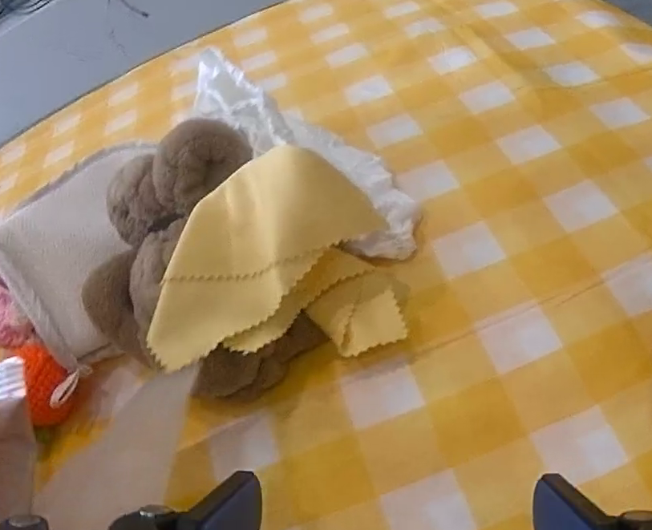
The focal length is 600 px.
When the surface at [387, 410] and the surface at [71, 227] are compared by camera distance, the farther is the surface at [71, 227].
The camera sees the surface at [115, 86] at a depth of 51.7 cm.
The camera's distance to the surface at [331, 321] comes out to 24.3 cm.
Straight-line distance, the surface at [387, 410] to the surface at [115, 86]: 42.5 cm.
Seen from the camera, of the surface at [9, 8] and the surface at [496, 293] the further one is the surface at [9, 8].
The range from the camera to the surface at [549, 259] is 25.3 cm.
